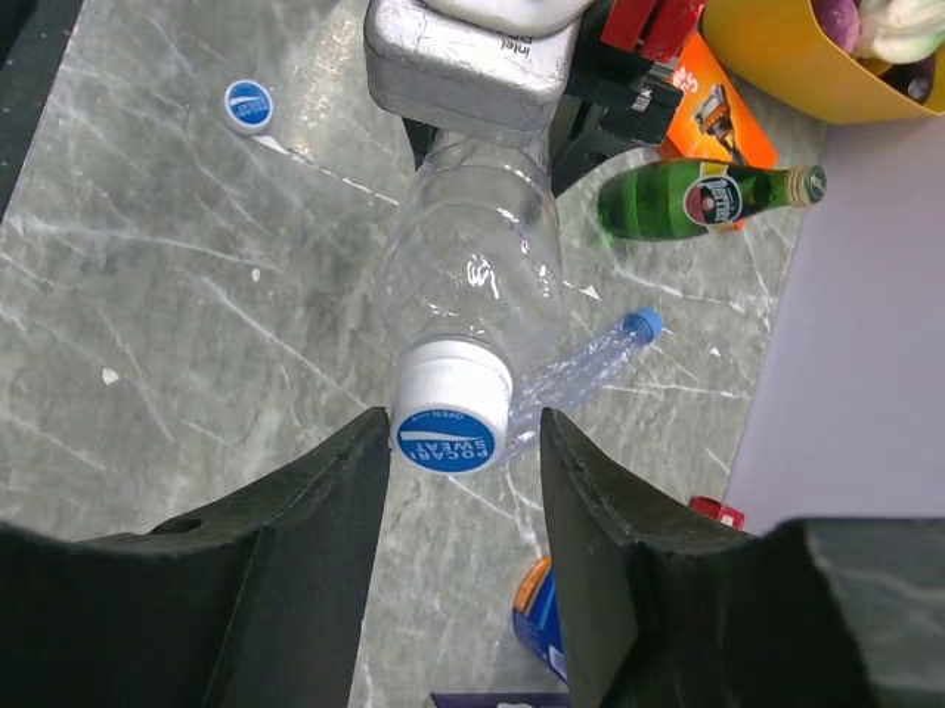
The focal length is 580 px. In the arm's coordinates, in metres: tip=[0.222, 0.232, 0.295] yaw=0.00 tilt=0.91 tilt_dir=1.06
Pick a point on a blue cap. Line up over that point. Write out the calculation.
Blue cap: at (247, 102)
Spot straight below the gripper: (462, 422)
Error right in the picture ≈ -0.001 m
Error up in the picture ≈ 0.148 m
Picture right, in the arm's axes = (cos(yaw), sin(yaw)) = (cos(0.00), sin(0.00)) = (1.000, 0.000)
Picture up, in the arm's axes = (-sin(yaw), cos(yaw)) = (0.000, 1.000)
Move = error right × picture right + error up × picture up = -0.001 × (1.000, 0.000) + 0.148 × (0.000, 1.000) = (-0.001, 0.148) m
New position = tip + move = (0.222, 0.232) + (-0.001, 0.148) = (0.221, 0.380) m
Length of the move = √((-0.001)² + 0.148²) = 0.148 m
Lined up before moving (within 0.02 m)? 0.148 ≥ 0.02, so no
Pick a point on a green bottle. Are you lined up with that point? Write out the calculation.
Green bottle: at (674, 199)
Spot straight below the gripper: (462, 422)
Error right in the picture ≈ 0.301 m
Error up in the picture ≈ 0.100 m
Picture right, in the arm's axes = (cos(yaw), sin(yaw)) = (cos(0.00), sin(0.00)) = (1.000, 0.000)
Picture up, in the arm's axes = (-sin(yaw), cos(yaw)) = (0.000, 1.000)
Move = error right × picture right + error up × picture up = 0.301 × (1.000, 0.000) + 0.100 × (0.000, 1.000) = (0.301, 0.100) m
New position = tip + move = (0.222, 0.232) + (0.301, 0.100) = (0.523, 0.332) m
Length of the move = √(0.301² + 0.100²) = 0.317 m
Lined up (within 0.02 m)? 0.317 ≥ 0.02, so no
